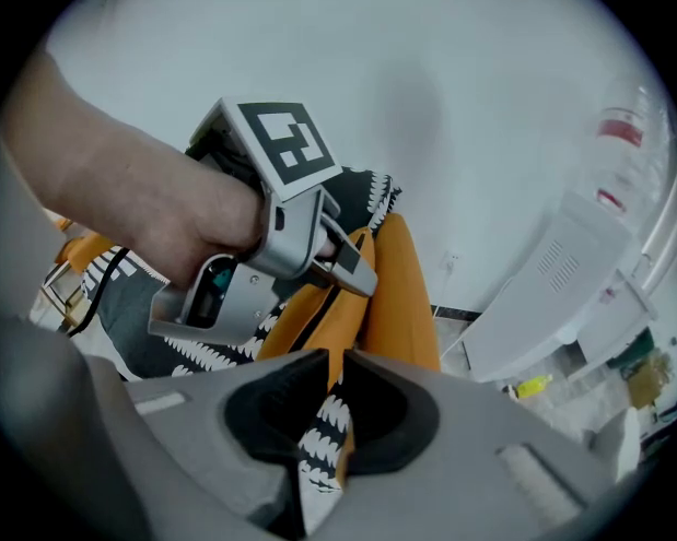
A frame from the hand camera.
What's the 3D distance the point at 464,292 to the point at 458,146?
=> 63.3 cm.
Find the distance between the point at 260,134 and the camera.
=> 8.2 cm.
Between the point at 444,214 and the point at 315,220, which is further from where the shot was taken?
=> The point at 444,214.
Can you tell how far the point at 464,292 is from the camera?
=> 69.2 cm.
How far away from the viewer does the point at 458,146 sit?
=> 35.3 cm.
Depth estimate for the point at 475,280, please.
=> 63.7 cm.
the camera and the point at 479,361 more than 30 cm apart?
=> Yes.
